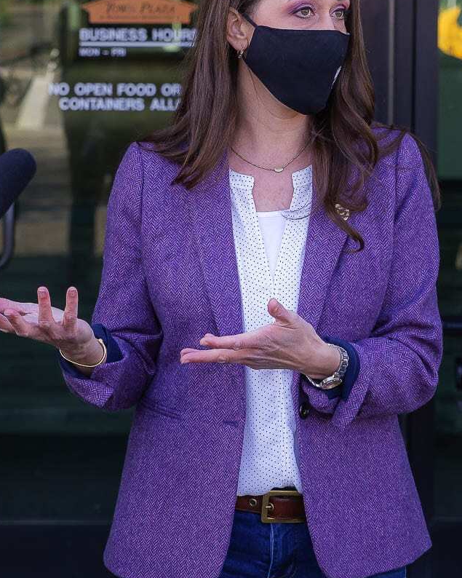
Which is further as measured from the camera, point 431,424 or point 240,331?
point 431,424

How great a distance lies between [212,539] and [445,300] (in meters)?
2.56

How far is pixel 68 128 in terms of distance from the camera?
452cm

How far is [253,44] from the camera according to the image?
243 cm

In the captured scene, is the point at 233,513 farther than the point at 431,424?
No

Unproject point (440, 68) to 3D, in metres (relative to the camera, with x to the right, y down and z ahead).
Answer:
(0.72, -0.76, 4.50)

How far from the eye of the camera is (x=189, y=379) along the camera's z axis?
233 centimetres

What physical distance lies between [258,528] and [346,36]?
90cm

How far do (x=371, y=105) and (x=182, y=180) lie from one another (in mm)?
411

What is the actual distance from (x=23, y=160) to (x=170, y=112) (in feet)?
6.77

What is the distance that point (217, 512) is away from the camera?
2257mm

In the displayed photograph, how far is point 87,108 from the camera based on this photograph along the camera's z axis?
177 inches

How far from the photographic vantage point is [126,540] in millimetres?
2361

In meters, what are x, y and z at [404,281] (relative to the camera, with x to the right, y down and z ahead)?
(0.31, -0.01, 2.35)

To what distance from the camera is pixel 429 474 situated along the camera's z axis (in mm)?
4663

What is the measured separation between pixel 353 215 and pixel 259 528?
22.6 inches

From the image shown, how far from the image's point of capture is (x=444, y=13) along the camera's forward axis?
14.7 ft

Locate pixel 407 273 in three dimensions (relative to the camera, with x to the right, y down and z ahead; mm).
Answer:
(316, -28, 2350)

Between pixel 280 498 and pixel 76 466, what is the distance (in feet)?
8.32

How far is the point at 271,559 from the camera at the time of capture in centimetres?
227

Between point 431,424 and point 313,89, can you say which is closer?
point 313,89
